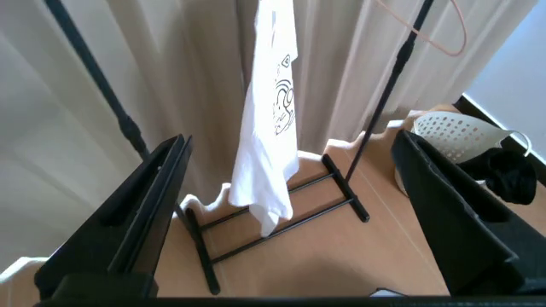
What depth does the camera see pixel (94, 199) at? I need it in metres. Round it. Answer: About 1.03 meters from the camera.
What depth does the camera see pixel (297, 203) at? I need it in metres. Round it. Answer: About 1.38 meters from the camera.
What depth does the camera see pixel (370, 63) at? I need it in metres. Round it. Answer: About 1.11 meters from the camera.
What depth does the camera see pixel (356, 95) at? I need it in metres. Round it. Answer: About 1.25 meters from the camera.
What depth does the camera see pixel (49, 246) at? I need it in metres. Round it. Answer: About 1.18 meters from the camera.
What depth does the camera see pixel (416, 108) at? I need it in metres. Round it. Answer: About 1.59 meters from the camera.
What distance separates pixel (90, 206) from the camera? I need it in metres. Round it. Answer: 1.06 meters from the camera.
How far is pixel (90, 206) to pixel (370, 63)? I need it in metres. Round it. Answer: Somewhere around 1.22 meters.
